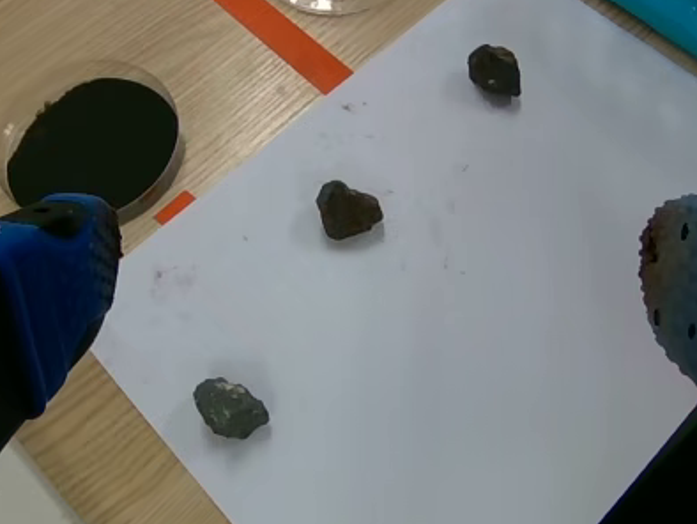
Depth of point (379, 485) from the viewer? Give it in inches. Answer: 10.6 inches
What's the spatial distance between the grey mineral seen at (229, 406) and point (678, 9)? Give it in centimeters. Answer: 28.4 centimeters
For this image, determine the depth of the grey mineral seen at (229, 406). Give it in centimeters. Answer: 26.2 centimeters
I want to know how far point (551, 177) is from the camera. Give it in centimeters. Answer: 32.1 centimeters
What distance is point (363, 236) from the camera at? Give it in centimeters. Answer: 30.9 centimeters
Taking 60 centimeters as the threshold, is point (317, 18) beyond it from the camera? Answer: Nope
